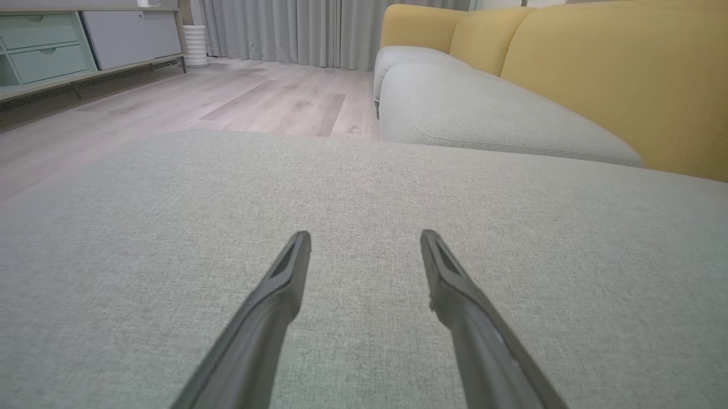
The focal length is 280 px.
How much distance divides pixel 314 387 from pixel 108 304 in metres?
0.130

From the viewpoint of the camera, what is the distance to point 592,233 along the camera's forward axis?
233mm

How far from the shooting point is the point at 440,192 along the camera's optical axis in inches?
10.60

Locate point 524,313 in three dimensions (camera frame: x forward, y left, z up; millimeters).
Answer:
(168, -98, -58)

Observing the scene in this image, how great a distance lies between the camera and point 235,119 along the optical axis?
5.054ft

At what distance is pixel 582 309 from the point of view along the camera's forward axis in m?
0.172

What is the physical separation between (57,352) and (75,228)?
4.53 inches

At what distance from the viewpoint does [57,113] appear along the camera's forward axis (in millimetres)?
1418

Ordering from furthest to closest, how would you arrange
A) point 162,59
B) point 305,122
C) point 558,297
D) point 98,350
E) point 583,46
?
point 162,59
point 305,122
point 583,46
point 558,297
point 98,350

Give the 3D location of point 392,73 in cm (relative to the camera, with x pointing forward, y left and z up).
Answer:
(127.0, -13.2, 66.2)

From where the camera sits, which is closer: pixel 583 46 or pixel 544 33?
pixel 583 46

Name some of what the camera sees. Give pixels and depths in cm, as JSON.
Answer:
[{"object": "low cabinet", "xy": [131, 33], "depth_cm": 178.8}, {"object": "yellow backrest", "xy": [626, 80], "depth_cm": 71.3}]

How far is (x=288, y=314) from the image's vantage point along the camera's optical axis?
0.082 m

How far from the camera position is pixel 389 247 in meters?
0.204

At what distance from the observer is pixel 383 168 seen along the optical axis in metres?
0.310

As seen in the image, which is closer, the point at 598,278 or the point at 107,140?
the point at 598,278

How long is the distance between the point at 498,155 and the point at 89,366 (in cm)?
44.1

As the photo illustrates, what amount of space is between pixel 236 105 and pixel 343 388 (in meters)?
1.952
